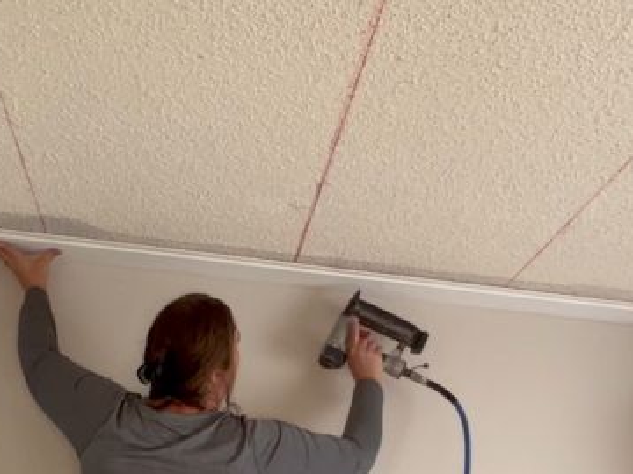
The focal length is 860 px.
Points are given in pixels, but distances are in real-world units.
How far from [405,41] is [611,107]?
0.33m

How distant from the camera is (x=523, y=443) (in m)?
1.99

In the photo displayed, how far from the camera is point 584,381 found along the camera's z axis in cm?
207

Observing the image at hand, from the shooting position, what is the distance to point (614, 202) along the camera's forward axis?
5.02 ft

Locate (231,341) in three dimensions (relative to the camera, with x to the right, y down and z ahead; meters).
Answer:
(-0.16, 0.19, 1.59)

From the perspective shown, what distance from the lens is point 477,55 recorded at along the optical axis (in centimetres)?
112

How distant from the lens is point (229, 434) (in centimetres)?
152

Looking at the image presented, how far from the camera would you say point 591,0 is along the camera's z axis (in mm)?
1011

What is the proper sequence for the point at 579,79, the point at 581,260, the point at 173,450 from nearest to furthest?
the point at 579,79 < the point at 173,450 < the point at 581,260

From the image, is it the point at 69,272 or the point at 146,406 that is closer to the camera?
the point at 146,406

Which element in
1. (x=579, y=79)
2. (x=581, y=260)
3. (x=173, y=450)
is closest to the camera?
(x=579, y=79)

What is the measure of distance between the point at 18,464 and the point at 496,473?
3.46 feet

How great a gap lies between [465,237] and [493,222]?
0.10m

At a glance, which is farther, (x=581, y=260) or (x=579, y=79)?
(x=581, y=260)

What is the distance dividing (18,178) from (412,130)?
73 cm

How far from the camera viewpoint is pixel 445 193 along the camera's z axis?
60.5 inches

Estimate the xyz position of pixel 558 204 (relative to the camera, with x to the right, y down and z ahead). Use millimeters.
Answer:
(427, -57, 1554)

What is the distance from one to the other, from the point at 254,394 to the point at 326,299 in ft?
0.91

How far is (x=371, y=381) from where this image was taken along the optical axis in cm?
183

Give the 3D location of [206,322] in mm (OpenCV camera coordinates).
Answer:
(-201, 156, 1568)

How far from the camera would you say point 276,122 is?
1.32m

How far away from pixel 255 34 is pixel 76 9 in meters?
0.22

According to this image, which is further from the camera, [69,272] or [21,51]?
[69,272]
